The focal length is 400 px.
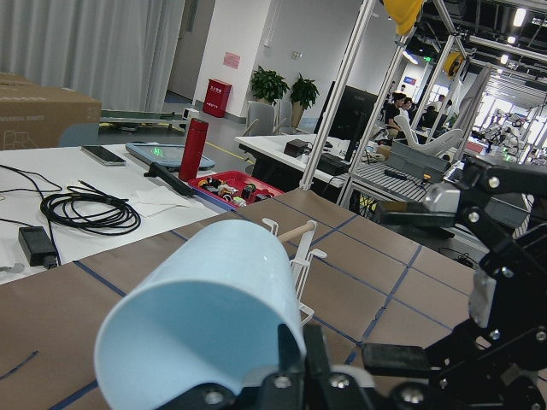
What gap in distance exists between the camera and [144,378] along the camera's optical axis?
0.152 metres

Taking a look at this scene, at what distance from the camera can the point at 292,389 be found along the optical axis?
0.110m

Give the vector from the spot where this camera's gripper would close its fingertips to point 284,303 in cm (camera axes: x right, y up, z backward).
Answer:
(-1.0, 2.4, 2.4)

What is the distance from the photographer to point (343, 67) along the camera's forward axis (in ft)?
4.312

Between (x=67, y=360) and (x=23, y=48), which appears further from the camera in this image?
(x=23, y=48)

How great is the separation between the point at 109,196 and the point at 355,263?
2.287 ft

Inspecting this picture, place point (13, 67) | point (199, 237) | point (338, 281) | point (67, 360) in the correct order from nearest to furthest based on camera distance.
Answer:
point (199, 237)
point (67, 360)
point (338, 281)
point (13, 67)

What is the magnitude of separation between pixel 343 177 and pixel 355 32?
0.950 metres

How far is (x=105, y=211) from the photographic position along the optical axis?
104.4 centimetres

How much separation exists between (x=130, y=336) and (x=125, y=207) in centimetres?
99.5

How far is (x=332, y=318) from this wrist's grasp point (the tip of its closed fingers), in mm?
651

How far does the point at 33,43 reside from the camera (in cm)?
327.0

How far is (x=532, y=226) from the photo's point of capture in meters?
0.242

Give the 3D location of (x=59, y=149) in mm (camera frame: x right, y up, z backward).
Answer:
(-726, 191, -1330)

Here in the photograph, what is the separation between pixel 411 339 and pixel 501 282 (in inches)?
25.75

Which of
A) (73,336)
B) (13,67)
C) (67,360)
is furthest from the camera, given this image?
(13,67)

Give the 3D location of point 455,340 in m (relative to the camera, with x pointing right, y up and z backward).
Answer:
(0.108, -0.080, -0.236)

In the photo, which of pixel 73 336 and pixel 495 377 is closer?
pixel 495 377

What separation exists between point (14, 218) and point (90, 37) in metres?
3.369

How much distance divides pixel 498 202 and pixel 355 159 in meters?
1.627

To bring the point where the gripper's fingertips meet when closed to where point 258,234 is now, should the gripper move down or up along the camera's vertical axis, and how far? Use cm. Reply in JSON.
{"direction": "up", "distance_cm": 4.5}

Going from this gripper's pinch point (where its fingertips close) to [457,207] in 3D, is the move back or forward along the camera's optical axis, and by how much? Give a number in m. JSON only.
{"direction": "forward", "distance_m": 0.048}

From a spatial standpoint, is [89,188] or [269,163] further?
[269,163]

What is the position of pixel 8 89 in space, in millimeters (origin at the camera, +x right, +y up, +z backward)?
(-1833, 809, -2713)

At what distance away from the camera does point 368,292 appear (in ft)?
3.028

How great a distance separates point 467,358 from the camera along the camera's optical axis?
22.5 cm

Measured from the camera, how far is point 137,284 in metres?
0.697
